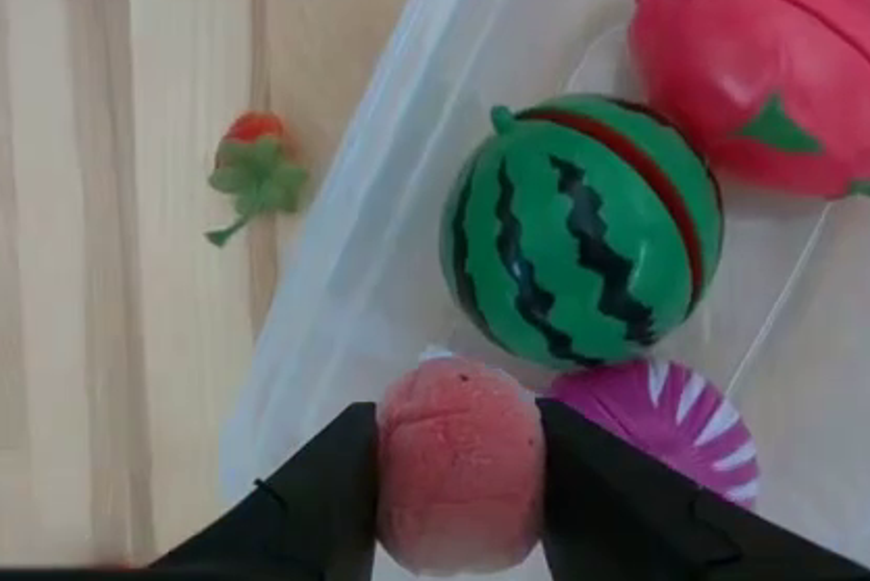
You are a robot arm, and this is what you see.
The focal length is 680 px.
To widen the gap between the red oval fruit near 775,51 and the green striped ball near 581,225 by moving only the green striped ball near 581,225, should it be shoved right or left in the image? left
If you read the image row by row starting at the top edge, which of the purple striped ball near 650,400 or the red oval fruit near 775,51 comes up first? the red oval fruit
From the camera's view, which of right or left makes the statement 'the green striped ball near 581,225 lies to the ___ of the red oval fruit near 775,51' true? left
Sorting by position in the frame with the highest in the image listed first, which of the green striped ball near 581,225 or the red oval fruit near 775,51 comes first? the red oval fruit
